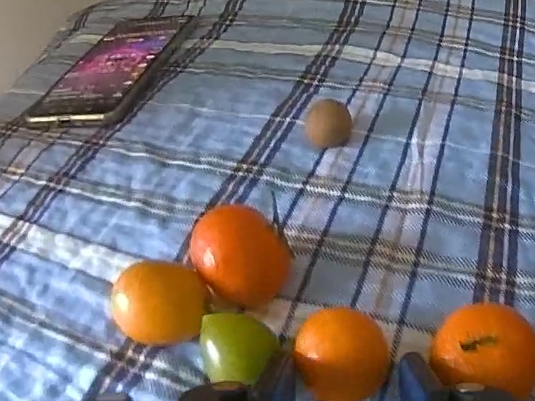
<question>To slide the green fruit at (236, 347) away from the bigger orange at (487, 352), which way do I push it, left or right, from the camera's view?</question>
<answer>left</answer>
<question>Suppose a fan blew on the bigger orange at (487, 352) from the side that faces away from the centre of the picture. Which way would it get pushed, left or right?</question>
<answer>left</answer>
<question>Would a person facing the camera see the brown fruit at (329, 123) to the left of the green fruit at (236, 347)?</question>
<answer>yes</answer>
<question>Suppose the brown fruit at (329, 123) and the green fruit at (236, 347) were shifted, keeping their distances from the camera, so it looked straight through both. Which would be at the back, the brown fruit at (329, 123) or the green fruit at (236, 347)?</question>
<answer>the brown fruit</answer>
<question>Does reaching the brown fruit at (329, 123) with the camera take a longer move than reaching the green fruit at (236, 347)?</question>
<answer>yes</answer>
